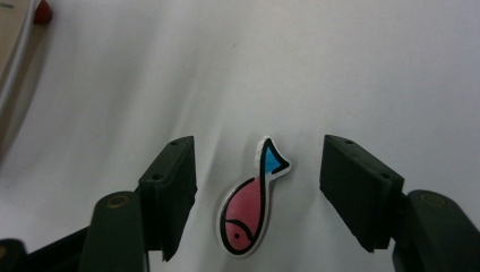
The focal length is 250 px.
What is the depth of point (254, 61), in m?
0.13
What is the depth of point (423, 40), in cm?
11.7
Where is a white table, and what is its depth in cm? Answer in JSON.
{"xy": [340, 68], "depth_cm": 12.0}
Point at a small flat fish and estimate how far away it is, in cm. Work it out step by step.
Location: (249, 209)
Edge pixels: (229, 251), (274, 144)
Size in the image = √((274 − 229)² + (251 − 144)²) = 116 px
Actual size ≈ 5.3 cm
Distance from the camera = focal length × actual size ÷ size in the image = 250 × 5.3 ÷ 116 = 11.4 cm
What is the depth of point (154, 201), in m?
0.07
